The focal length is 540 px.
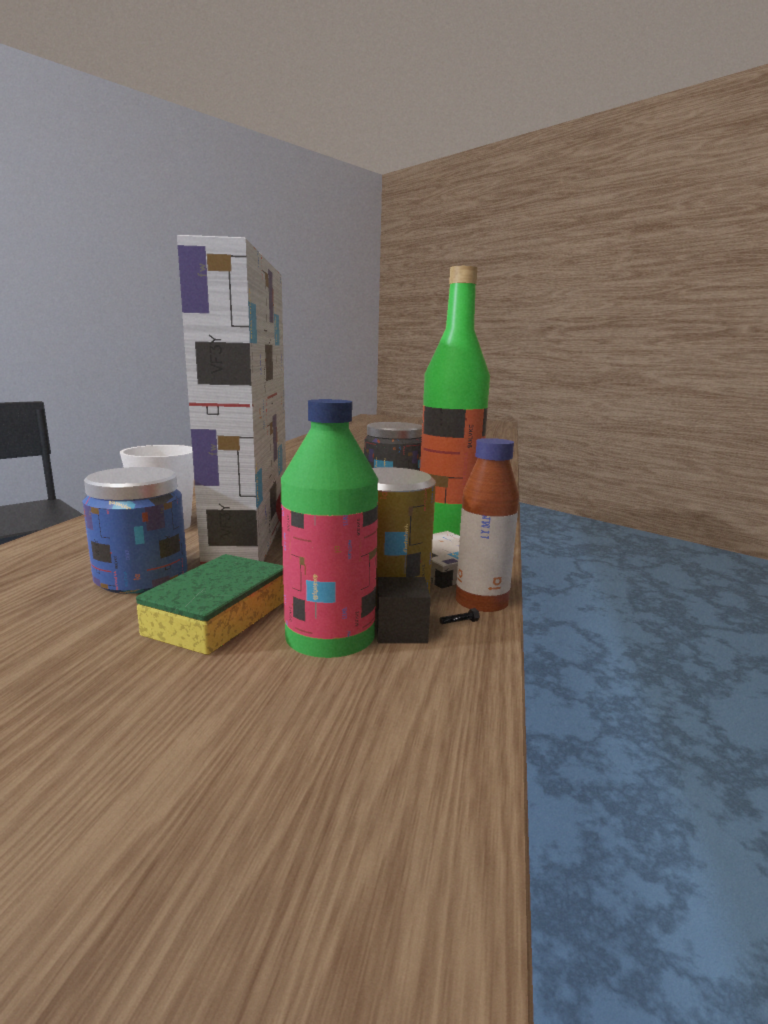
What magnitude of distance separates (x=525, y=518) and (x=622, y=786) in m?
2.46

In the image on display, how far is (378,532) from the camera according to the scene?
0.43 m

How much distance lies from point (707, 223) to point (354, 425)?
2684 millimetres

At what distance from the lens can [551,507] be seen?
399.2 cm

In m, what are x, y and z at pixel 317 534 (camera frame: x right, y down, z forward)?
(-0.044, 0.015, 0.359)

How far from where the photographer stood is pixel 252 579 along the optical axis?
43.2 centimetres

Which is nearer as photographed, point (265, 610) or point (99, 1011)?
point (99, 1011)

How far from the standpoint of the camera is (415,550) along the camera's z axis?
1.443 ft

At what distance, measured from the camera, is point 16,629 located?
411 millimetres

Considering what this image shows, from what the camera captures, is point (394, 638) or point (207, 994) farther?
point (394, 638)

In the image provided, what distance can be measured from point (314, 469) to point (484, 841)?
0.23 meters

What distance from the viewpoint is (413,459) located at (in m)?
0.75

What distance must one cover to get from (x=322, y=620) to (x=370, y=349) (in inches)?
187.34

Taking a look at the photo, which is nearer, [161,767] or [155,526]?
[161,767]

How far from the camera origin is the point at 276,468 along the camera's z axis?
2.093 ft

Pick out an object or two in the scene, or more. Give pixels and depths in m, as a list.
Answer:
- bottle [488, 528]: 0.440 m

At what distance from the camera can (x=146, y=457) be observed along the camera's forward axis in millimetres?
594

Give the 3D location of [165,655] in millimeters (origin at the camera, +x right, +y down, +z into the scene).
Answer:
(-153, 101, 382)
